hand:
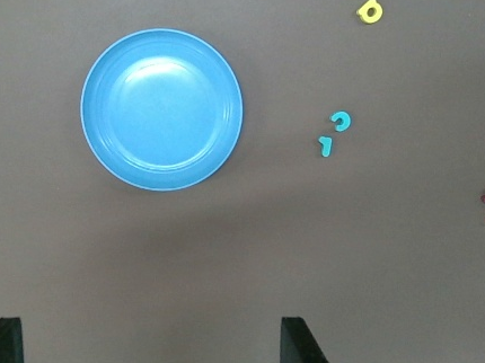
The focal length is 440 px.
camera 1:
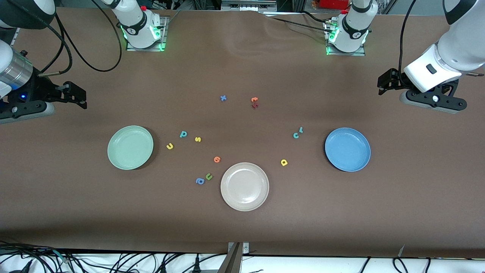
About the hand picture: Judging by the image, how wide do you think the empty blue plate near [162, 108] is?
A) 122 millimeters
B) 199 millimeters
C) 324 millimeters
B)
